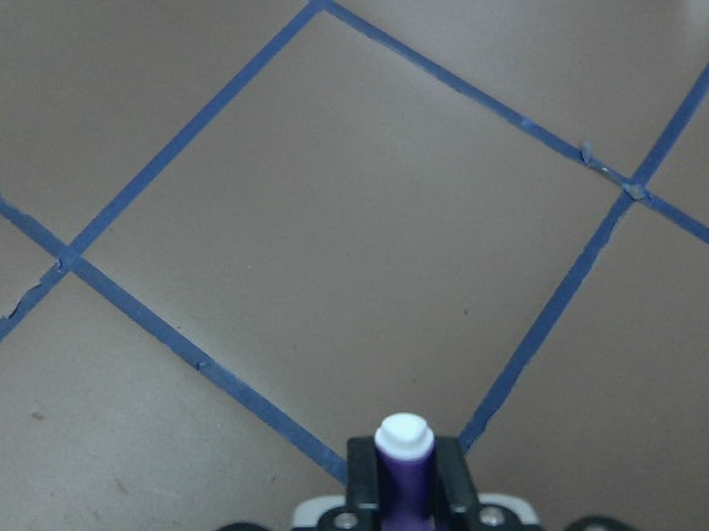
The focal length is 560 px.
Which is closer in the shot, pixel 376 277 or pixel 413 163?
pixel 376 277

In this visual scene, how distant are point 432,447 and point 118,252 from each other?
25.1cm

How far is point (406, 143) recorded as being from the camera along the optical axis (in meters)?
0.355

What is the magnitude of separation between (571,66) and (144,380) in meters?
0.336

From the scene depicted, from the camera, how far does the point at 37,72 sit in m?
0.371

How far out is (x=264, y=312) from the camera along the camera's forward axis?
318 millimetres

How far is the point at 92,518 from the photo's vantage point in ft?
0.922

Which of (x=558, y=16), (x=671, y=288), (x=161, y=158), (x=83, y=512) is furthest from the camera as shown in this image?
(x=558, y=16)

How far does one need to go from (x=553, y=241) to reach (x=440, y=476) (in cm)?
23.4

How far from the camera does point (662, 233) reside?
336 mm

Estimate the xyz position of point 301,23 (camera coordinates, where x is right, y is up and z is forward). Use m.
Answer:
(-0.036, 0.167, 0.386)

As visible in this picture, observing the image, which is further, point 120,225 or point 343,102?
point 343,102

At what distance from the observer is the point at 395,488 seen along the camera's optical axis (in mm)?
133

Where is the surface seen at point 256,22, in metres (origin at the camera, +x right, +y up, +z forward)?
(-0.068, 0.168, 0.386)

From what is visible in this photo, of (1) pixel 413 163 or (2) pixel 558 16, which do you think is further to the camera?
(2) pixel 558 16

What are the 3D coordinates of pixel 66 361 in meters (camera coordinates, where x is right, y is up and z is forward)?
(-0.159, -0.053, 0.308)

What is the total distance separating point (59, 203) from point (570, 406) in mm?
320

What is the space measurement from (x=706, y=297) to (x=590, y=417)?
103mm

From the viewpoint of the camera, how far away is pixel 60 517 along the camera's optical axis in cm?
28.1

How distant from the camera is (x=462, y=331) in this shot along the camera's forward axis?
12.39 inches

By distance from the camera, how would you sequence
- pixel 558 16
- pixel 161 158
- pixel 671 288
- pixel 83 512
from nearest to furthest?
pixel 83 512 < pixel 671 288 < pixel 161 158 < pixel 558 16

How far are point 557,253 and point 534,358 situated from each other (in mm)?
66

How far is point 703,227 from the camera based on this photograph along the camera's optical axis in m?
0.338
